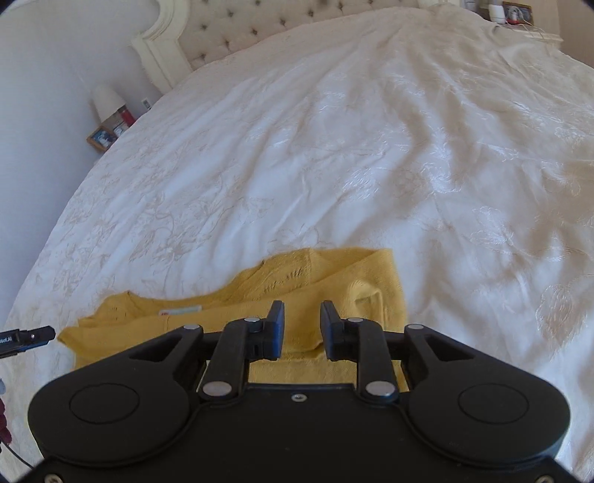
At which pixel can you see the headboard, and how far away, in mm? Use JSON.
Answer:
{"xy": [241, 29], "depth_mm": 1012}

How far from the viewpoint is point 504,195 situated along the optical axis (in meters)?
0.216

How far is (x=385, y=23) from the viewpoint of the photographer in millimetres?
752

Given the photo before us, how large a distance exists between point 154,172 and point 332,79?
0.444 metres

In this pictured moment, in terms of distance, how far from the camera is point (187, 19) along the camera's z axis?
93.9 centimetres

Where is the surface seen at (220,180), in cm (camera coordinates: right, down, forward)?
(-12.2, -9.5, 40.0)

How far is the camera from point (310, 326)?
7.16 inches

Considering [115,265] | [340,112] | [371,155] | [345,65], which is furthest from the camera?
[345,65]

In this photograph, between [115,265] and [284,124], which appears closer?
[115,265]

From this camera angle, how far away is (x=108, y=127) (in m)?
1.260

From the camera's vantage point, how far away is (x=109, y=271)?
36.2cm

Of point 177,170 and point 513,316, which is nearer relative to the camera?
point 513,316

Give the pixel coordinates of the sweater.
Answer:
[316,275]

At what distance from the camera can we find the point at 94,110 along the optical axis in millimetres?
1255

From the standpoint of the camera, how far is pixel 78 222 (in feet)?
1.706

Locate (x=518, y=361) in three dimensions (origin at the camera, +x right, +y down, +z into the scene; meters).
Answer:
(0.155, 0.085, 0.133)

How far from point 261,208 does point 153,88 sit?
150.2 centimetres

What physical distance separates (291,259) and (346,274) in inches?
2.52

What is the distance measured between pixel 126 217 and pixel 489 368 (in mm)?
551
